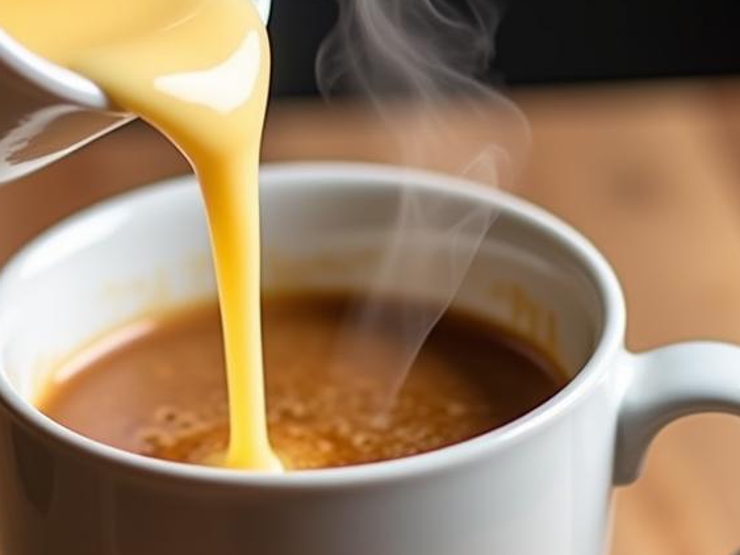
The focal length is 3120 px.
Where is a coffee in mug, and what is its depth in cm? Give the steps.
Pixel: (304, 380)
Edges: (38, 396), (563, 372)
Span in the image = sqrt((563 - 38)^2 + (396 - 372)^2) = 526 px
True span ≈ 7.9 cm
Depth = focal length * true span / span in the image = 3120 * 7.9 / 526 = 46.9 cm
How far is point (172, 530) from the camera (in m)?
0.401
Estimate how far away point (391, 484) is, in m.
0.395
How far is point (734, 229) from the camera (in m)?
0.613
